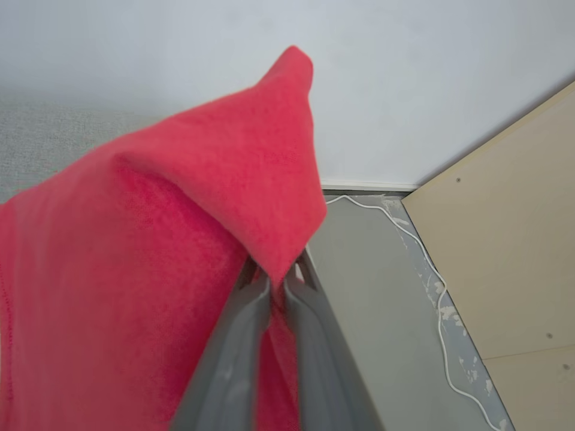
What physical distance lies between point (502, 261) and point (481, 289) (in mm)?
93

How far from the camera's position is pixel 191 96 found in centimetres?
41.3

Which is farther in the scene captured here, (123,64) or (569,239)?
(569,239)

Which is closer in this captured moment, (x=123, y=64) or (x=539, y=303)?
(x=123, y=64)

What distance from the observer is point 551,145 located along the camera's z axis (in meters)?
0.630

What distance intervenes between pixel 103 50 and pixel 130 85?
5.2cm

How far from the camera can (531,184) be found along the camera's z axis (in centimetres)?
66.0

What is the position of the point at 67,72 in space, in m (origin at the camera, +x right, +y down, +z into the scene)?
(-0.259, -0.169, 0.335)

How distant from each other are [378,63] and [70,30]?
0.408 metres

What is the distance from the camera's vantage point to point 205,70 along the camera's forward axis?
384mm

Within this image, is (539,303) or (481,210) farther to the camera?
(481,210)

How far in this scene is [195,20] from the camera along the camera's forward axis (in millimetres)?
324

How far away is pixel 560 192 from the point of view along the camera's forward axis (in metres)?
0.609

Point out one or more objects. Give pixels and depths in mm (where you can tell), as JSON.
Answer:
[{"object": "white cable", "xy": [442, 278]}, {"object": "beige panel", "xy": [563, 209], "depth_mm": 604}]

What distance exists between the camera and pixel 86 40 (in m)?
0.310

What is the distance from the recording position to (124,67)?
0.350 metres

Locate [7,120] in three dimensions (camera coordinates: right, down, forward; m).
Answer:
(-0.234, -0.080, 0.234)

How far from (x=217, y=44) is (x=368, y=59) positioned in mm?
229
